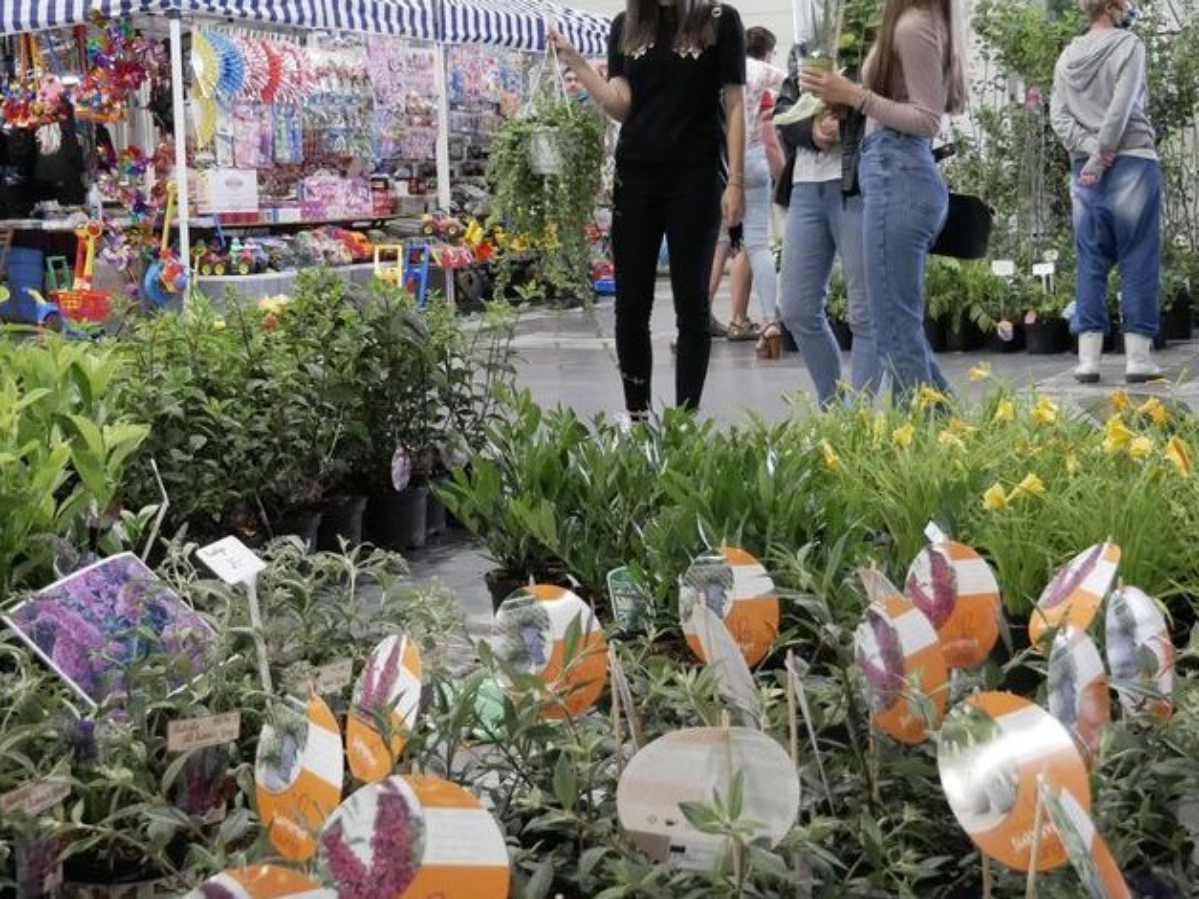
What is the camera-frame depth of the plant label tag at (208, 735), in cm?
161.6
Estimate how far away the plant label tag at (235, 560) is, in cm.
183.0
